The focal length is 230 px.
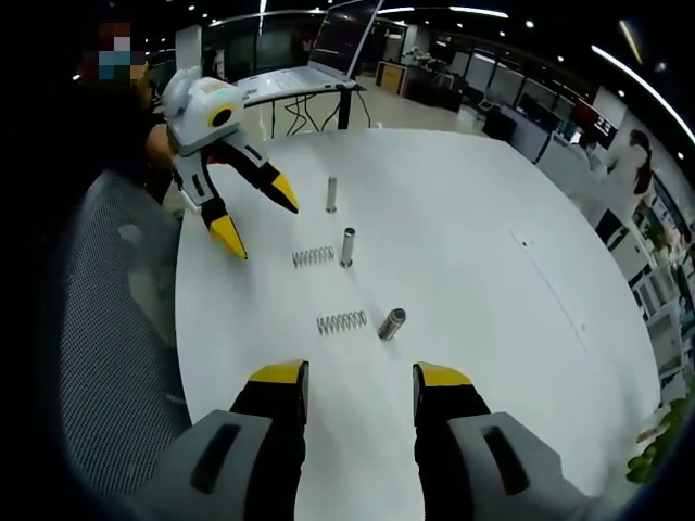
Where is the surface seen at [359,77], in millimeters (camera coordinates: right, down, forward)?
(87, -4822, 4460)

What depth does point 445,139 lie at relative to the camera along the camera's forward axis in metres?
0.621

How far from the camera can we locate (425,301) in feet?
0.898

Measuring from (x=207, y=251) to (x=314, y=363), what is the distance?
0.709ft

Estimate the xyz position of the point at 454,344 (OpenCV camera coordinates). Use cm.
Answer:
(11.5, 9.4, 24.3)

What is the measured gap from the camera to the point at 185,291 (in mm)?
240

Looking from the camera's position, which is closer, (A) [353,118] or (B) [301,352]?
(B) [301,352]

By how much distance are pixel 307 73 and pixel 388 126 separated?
2.558m

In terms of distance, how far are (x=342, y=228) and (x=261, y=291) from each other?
146 mm

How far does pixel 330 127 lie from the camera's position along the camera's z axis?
2428 mm

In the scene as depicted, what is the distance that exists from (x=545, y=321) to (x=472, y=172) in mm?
411

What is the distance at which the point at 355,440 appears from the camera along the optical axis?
174 millimetres

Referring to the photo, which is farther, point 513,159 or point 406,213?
point 513,159

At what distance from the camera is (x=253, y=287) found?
0.848 ft

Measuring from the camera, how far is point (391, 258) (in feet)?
1.005

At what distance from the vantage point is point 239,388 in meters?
0.189

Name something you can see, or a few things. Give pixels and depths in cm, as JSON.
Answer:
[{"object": "sprung pin", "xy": [391, 322], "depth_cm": 20.8}]

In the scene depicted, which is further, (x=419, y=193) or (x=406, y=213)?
(x=419, y=193)
